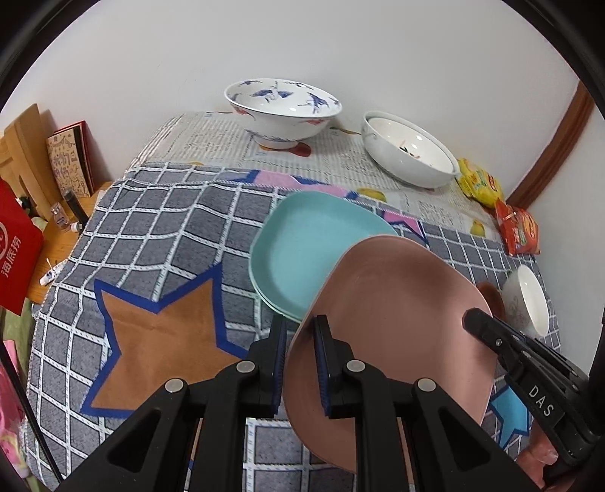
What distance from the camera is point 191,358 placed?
150 millimetres

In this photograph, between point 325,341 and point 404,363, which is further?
point 404,363

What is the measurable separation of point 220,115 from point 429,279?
437 millimetres

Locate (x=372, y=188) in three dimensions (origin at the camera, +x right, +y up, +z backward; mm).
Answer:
(109, 111, -320)

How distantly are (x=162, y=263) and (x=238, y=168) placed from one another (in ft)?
0.541

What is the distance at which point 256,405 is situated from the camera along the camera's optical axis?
6.5 centimetres

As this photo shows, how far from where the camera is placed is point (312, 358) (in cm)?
12.2

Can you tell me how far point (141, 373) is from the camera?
13.5 centimetres

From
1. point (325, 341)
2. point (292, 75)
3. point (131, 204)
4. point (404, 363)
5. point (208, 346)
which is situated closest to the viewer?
point (325, 341)

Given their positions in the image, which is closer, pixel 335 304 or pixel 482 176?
pixel 335 304

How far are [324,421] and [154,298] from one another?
146 mm

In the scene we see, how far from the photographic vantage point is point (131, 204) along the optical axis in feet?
0.716

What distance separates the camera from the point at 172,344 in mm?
149

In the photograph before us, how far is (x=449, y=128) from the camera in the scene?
0.385m

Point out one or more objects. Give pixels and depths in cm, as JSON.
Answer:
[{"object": "teal plates", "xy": [303, 245], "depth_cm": 22.9}]

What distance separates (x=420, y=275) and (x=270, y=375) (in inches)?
4.90

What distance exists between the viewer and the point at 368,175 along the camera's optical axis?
0.338 meters

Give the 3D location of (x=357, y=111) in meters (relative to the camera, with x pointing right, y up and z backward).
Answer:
(0.117, 0.306, -0.385)
